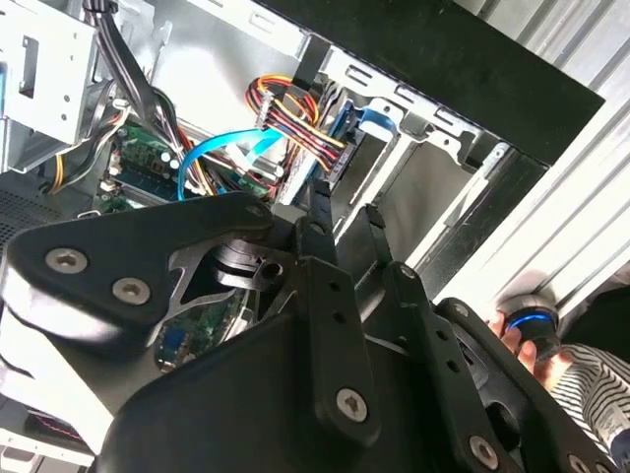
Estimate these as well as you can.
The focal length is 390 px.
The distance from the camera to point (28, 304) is 6.4 cm.
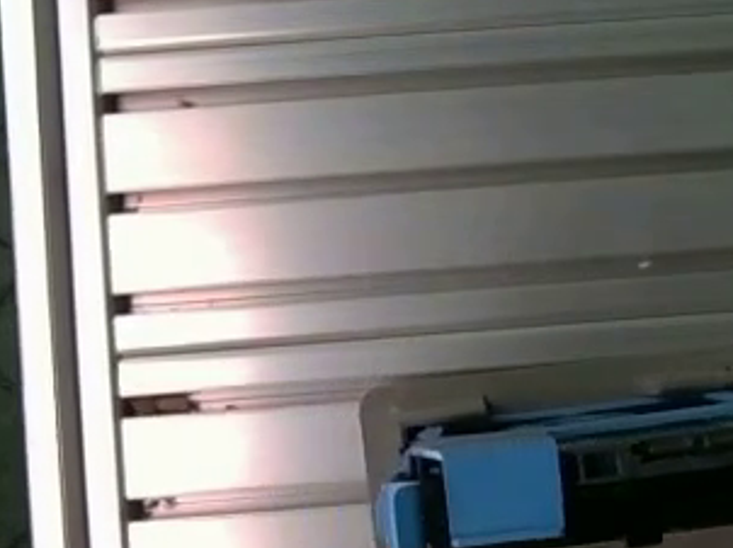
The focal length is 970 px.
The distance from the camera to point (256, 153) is 39.3 cm.
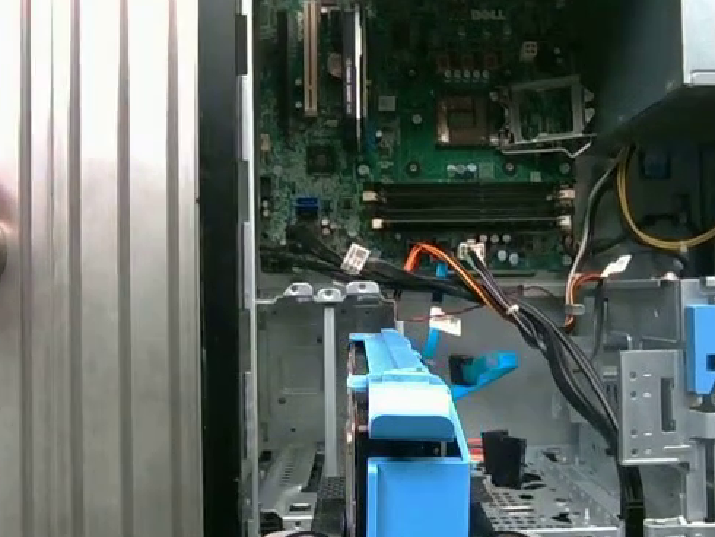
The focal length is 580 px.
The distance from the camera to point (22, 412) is 45.8 cm.
